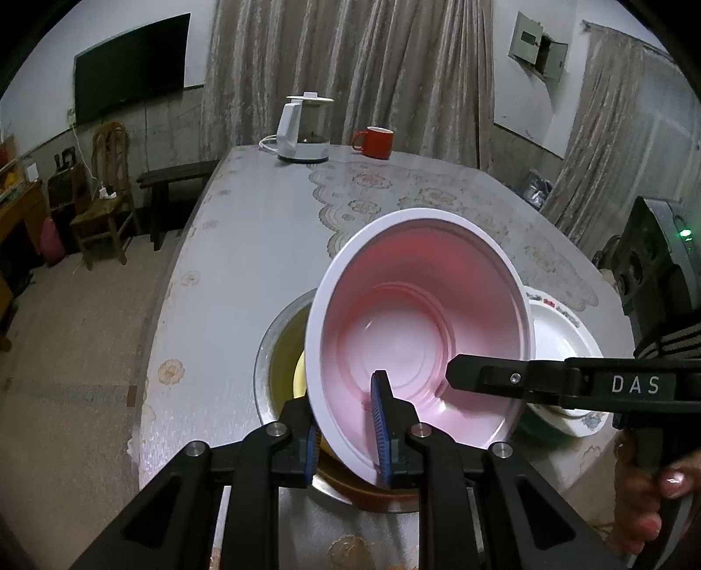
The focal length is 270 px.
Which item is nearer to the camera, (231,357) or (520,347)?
(520,347)

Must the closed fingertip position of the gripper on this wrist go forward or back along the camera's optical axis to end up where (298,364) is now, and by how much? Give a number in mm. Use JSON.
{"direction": "forward", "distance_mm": 40}

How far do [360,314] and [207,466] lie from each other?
0.099 meters

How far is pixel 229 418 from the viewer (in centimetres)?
17.6

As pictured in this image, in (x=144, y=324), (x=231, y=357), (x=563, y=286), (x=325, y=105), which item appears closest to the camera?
(x=231, y=357)

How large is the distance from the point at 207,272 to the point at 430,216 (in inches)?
10.29

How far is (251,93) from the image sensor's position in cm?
126.0

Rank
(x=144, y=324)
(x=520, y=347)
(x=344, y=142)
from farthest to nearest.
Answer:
(x=344, y=142), (x=144, y=324), (x=520, y=347)

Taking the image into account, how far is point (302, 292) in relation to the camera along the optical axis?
0.911ft

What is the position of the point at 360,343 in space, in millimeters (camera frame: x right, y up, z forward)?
(6, -19, 138)

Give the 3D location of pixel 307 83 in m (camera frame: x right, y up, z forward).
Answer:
(-0.263, 1.434, 1.275)

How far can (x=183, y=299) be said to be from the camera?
0.803 ft

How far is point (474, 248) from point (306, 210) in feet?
1.105

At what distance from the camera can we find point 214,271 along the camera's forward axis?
0.280m

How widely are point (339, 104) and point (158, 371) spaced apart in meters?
1.892

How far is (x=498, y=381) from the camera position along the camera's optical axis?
10.9 centimetres

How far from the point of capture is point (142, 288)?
1.268 meters

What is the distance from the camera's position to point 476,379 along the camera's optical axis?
12.0cm

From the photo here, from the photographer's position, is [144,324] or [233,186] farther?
[144,324]

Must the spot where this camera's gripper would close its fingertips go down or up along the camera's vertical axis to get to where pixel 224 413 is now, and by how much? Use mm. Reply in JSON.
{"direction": "down", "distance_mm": 46}

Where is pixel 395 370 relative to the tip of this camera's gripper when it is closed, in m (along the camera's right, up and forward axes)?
(0.026, -0.001, 0.013)

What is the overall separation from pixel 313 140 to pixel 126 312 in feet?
4.461

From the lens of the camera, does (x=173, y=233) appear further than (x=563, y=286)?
Yes

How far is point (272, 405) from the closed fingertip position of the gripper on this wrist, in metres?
0.047

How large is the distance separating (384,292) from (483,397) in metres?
0.082

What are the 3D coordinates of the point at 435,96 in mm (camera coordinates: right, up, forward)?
(616, 1484, 1400)

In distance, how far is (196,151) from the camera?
1.461 meters
